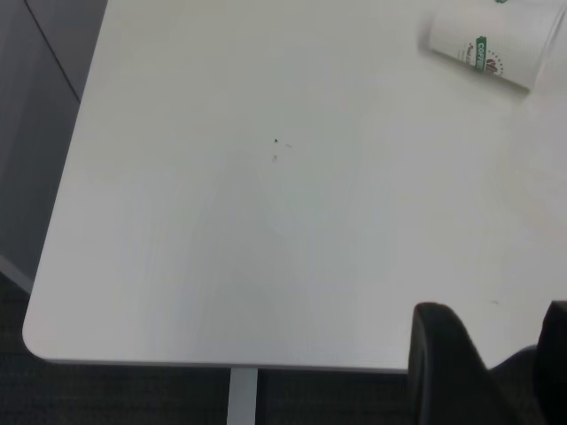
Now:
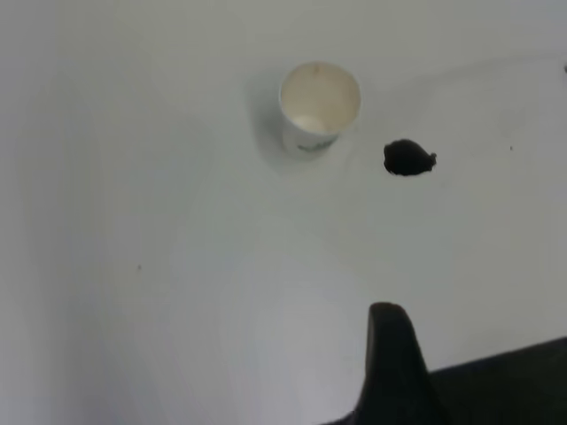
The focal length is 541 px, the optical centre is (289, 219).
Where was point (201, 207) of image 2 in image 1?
[356, 109]
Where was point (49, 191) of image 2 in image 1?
[212, 67]
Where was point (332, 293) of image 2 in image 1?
[489, 223]
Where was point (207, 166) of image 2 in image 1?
[372, 73]
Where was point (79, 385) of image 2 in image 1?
[189, 243]
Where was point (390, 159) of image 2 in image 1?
out of view
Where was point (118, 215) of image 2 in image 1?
[270, 99]
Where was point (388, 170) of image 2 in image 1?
out of view
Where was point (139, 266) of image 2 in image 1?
[279, 149]
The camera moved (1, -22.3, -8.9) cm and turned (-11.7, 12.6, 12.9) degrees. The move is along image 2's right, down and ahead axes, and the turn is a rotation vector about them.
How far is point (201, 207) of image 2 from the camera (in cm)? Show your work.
Same point in image 1: (356, 109)
Lens distortion: small
Without the rotation = (356, 109) rotated by (11.7, -12.6, -12.9) degrees = (196, -12)
Parallax in y = -12 − 207 = -219 px
Pixels from centre = -12 − 219 = -231 px
Depth = (focal length × move down − pixels from centre × move ahead) ÷ parallax = (541 × (-22.3) − (-231) × (-8.9)) ÷ (-219) = (-12064.3 − 2055.9) ÷ (-219) = -14120.2 ÷ (-219) = 64.5 cm
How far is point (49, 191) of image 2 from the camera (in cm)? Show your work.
Same point in image 1: (212, 67)
Lens distortion: small
Without the rotation = (212, 67) rotated by (11.7, -12.6, -12.9) degrees = (21, -37)
Parallax in y = -37 − 191 = -228 px
Pixels from centre = -37 − 219 = -256 px
Depth = (focal length × move down − pixels from centre × move ahead) ÷ parallax = (541 × (-22.3) − (-256) × (-8.9)) ÷ (-228) = (-12064.3 − 2278.4) ÷ (-228) = -14342.7 ÷ (-228) = 62.9 cm
